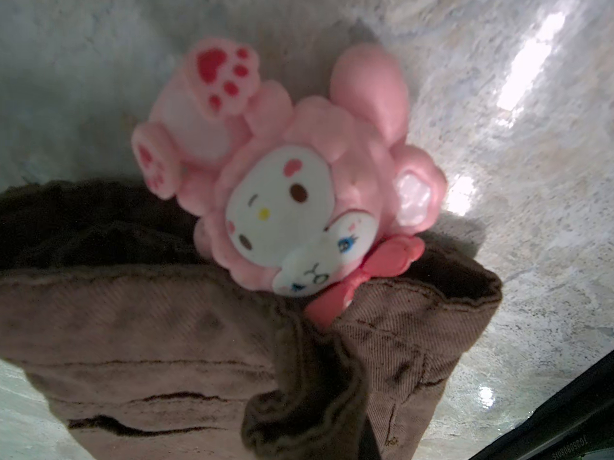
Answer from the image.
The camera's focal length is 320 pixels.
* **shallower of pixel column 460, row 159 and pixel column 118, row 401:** Pixel column 460, row 159
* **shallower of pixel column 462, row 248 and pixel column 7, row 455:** Pixel column 462, row 248
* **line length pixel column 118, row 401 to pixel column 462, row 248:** 151 mm
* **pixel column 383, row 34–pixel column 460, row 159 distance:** 40 mm
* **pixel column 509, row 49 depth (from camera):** 77 mm
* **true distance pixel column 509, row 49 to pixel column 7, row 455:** 573 mm
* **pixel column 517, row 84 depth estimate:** 81 mm
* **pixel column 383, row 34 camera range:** 80 mm
